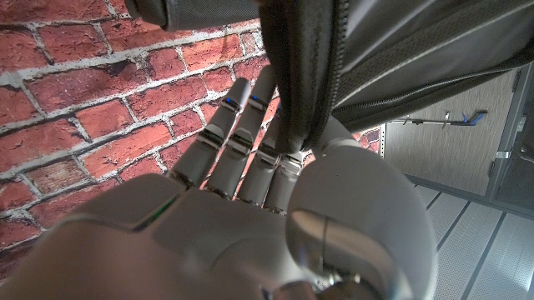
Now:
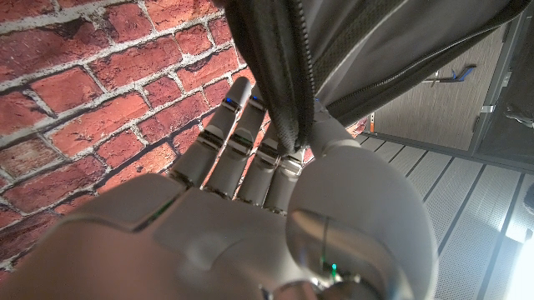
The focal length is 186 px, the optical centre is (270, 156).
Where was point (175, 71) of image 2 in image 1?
[199, 105]
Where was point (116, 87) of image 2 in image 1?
[146, 117]
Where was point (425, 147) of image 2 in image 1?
[438, 188]
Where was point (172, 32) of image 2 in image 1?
[201, 72]
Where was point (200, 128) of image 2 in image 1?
hidden
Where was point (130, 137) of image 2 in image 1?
[151, 163]
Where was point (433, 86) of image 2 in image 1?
[444, 128]
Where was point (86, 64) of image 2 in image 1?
[124, 97]
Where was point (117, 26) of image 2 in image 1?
[155, 66]
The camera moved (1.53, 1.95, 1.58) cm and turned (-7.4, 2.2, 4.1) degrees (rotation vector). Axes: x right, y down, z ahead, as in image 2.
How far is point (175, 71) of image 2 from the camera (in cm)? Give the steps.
Same point in image 1: (199, 105)
Lens distortion: small, but non-square pixels can throw off triangulation
Estimated depth ≈ 48.7 cm
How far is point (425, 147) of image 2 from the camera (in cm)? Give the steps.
Same point in image 1: (438, 188)
Lens distortion: small
Without the rotation = (438, 188) rotated by (7.4, -2.2, -4.1) degrees = (425, 152)
Shift in y = 152 - 147 = 5 px, too small to triangulate
Estimated depth ≈ 198.7 cm
